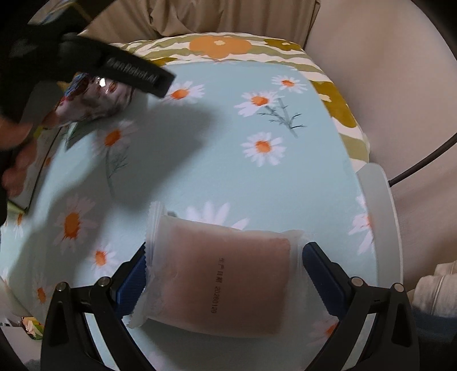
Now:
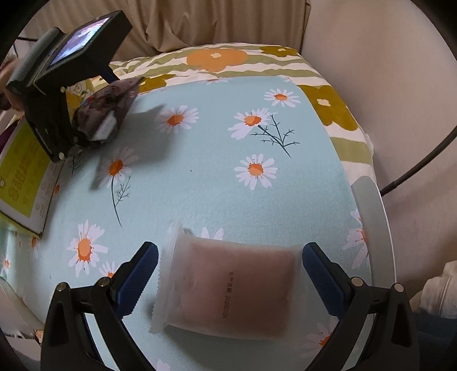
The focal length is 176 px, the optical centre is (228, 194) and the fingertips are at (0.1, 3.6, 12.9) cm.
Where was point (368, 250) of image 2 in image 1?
[374, 237]
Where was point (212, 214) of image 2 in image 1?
[218, 188]
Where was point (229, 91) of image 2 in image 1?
[237, 72]
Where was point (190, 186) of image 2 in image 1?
[194, 158]
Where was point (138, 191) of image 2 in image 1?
[137, 161]
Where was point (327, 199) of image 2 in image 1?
[333, 182]
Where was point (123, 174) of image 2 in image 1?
[121, 144]
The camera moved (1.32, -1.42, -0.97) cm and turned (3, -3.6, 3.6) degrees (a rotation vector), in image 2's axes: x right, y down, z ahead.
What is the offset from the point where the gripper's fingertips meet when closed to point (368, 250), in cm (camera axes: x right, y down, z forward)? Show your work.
In image 1: (374, 237)
Lens distortion: too large to triangulate
Depth by eye ≈ 11.0 cm
Right of the camera ≈ 12.2 cm
Down from the camera ≈ 4.9 cm
Offset = (right, down, depth) - fingertips = (12.2, 4.9, 11.0) - (0.1, 3.6, 12.9) = (12.1, 1.3, -1.9) cm
Between the fingers? no
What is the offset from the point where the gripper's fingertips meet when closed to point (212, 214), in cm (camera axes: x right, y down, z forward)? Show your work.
In image 1: (218, 188)
Lens distortion: small
Without the rotation = (218, 188) rotated by (-3, 3.6, -3.6) degrees = (229, 198)
Parallax in x = 229 - 212 = 17 px
Pixels from centre = 229 - 228 = 1 px
Depth = (focal length · move right - pixels from centre · move ahead) / parallax = (176 · 1.32 - 1 · (-0.97)) / 17 = (232.32 - (-0.97)) / 17 = 233.29 / 17 = 13.7 cm
Right of the camera = (x - centre x) · depth / focal length = (212 - 228) · 13.7 / 176 = -1.2 cm
Down from the camera = (y - centre y) · depth / focal length = (214 - 194) · 13.7 / 176 = 1.6 cm
Offset = (right, down, depth) - fingertips = (-1.2, 1.6, 13.7) - (0.1, 3.6, 12.9) = (-1.3, -2.0, 0.8) cm
Between the fingers? maybe
